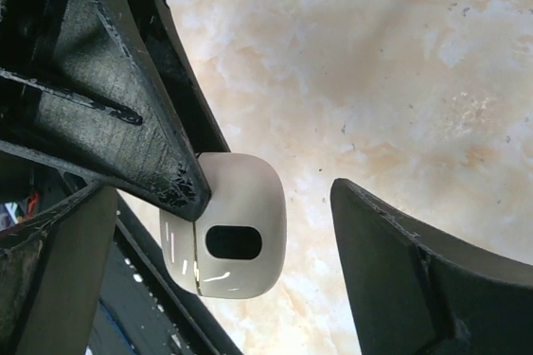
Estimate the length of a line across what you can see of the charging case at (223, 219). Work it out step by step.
True size ≈ 5.0 cm
Edge pixels: (223, 153), (223, 297)
Size in the image = 297 − 153 = 144 px
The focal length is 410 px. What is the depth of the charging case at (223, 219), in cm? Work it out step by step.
Depth = focal length × true size ÷ size in the image = 410 × 5.0 ÷ 144 = 14.2 cm
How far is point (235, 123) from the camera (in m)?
0.296
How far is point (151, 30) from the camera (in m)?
0.153
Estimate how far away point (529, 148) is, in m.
0.191
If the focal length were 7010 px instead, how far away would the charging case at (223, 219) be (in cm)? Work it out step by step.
Depth = focal length × true size ÷ size in the image = 7010 × 5.0 ÷ 144 = 243.4 cm
